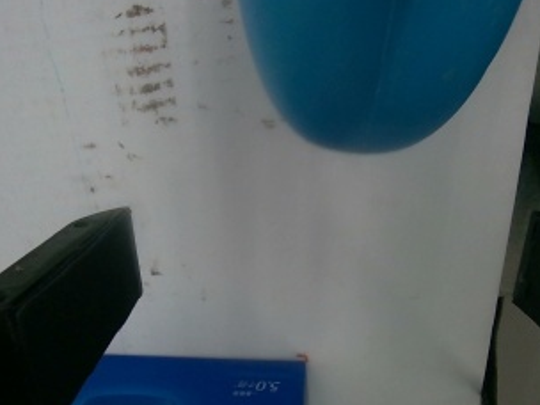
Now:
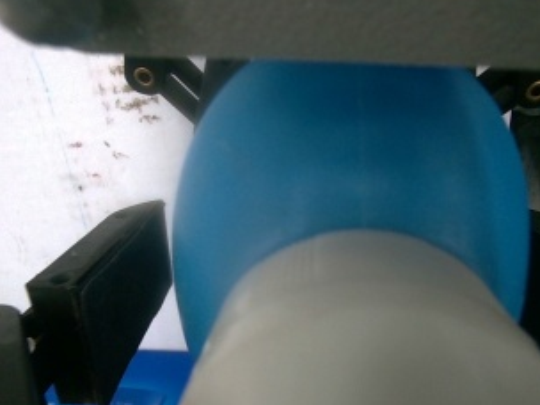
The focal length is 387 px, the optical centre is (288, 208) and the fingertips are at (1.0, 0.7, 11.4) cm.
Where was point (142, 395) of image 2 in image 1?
[153, 402]
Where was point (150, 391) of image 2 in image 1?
[158, 398]
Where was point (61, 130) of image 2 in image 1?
[75, 131]
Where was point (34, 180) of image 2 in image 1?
[45, 181]
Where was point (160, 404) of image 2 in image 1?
out of view
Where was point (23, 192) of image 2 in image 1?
[34, 193]
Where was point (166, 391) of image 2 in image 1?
[174, 399]
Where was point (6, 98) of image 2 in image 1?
[19, 98]
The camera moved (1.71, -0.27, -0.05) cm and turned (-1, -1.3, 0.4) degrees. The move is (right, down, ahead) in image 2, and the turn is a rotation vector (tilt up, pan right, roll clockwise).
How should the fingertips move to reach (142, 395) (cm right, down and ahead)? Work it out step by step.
In image 1: (153, 402)
Lens distortion: small
With the camera's turn undone = (153, 402) rotated by (1, 1.3, -0.4) degrees = (165, 393)
Shift in x = 165 − 142 = 23 px
Pixels from centre = 165 − 288 = -123 px
Depth = (focal length × move right − pixels from centre × move ahead) ÷ shift = (387 × 1.71 − (-123) × (-0.05)) ÷ 23 = (661.77 − 6.15) ÷ 23 = 655.62 ÷ 23 = 28.5 cm
Right of the camera = (x − centre x) × depth ÷ focal length = (142 − 288) × 28.5 ÷ 387 = -10.8 cm
Down from the camera = (y − centre y) × depth ÷ focal length = (395 − 208) × 28.5 ÷ 387 = 13.8 cm
From the fingertips = (right, down, depth) − fingertips = (-10.8, 13.8, 28.5) − (1.0, 0.7, 11.4) = (-11.8, 13.1, 17.1) cm
Would the fingertips close on that exact spot? no
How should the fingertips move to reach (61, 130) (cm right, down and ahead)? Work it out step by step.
In image 1: (75, 131)
Lens distortion: small
With the camera's turn undone = (75, 131) rotated by (1, 1.3, -0.4) degrees = (85, 126)
Shift in x = 85 − 61 = 24 px
Pixels from centre = 85 − 288 = -203 px
Depth = (focal length × move right − pixels from centre × move ahead) ÷ shift = (387 × 1.71 − (-203) × (-0.05)) ÷ 24 = (661.77 − 10.15) ÷ 24 = 651.62 ÷ 24 = 27.2 cm
Right of the camera = (x − centre x) × depth ÷ focal length = (61 − 288) × 27.2 ÷ 387 = -16.0 cm
Down from the camera = (y − centre y) × depth ÷ focal length = (130 − 208) × 27.2 ÷ 387 = -5.5 cm
From the fingertips = (right, down, depth) − fingertips = (-16.0, -5.5, 27.2) − (1.0, 0.7, 11.4) = (-17.0, -6.2, 15.8) cm
Would the fingertips close on that exact spot? no
